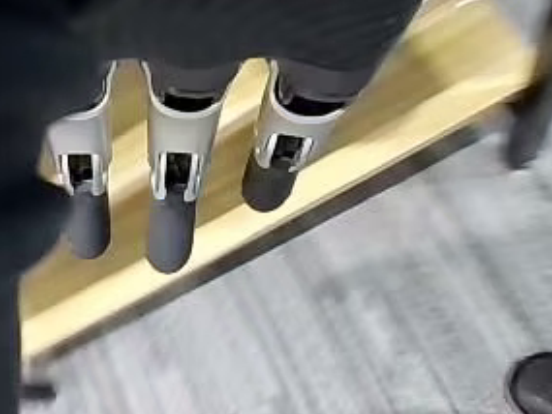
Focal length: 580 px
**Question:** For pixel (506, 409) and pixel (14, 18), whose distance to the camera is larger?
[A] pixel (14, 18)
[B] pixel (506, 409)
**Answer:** [B] pixel (506, 409)

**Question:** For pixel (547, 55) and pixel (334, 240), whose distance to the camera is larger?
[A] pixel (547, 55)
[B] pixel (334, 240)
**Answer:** [B] pixel (334, 240)

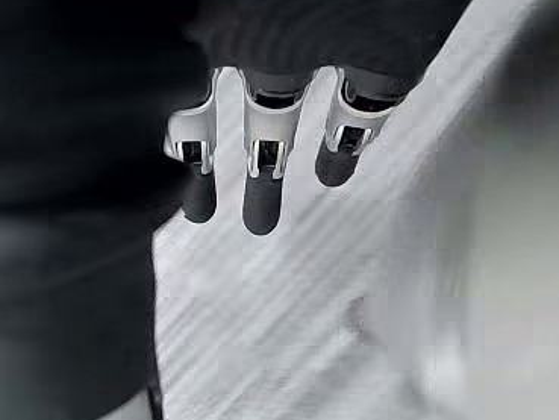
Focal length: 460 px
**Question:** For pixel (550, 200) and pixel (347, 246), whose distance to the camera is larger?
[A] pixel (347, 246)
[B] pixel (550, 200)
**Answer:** [A] pixel (347, 246)

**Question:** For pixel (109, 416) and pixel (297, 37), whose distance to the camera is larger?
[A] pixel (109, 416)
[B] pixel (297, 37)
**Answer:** [B] pixel (297, 37)

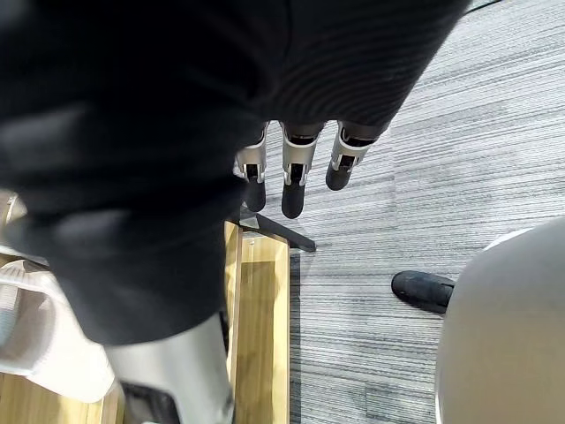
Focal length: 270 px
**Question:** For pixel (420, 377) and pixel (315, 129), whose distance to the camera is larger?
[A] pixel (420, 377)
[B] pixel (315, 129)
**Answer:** [A] pixel (420, 377)

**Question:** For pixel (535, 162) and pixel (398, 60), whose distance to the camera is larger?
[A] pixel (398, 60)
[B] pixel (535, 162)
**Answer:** [B] pixel (535, 162)

